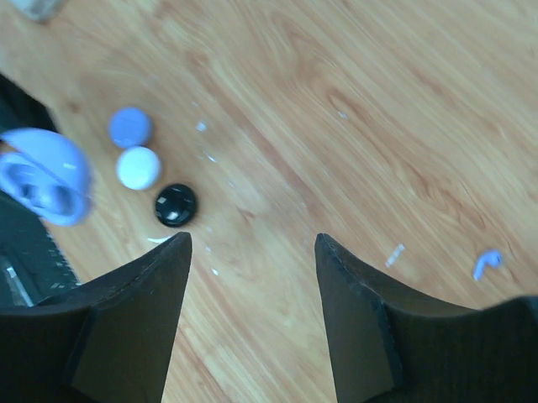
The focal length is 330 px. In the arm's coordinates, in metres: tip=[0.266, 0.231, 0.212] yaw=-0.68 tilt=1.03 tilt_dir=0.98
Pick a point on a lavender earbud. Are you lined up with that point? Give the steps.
Lavender earbud: at (492, 258)
Where the gripper would land if it went straight down: (288, 246)
Offset right in the image ≈ 0.193 m
Offset up in the image ≈ -0.011 m
Image right, in the arm's axes = (cos(yaw), sin(yaw)) = (cos(-0.68), sin(-0.68)) = (0.778, -0.629)
Image up, in the arm's axes = (-sin(yaw), cos(yaw)) = (0.629, 0.778)
Move = offset right × image right + offset up × image up = 0.193 × (0.778, -0.629) + (-0.011) × (0.629, 0.778) = (0.143, -0.130) m
New position = tip + move = (0.266, 0.231) + (0.143, -0.130) = (0.409, 0.101) m
Distance to move = √(0.143² + (-0.130)²) = 0.193 m
Lined up (within 0.02 m)? 0.193 ≥ 0.02, so no
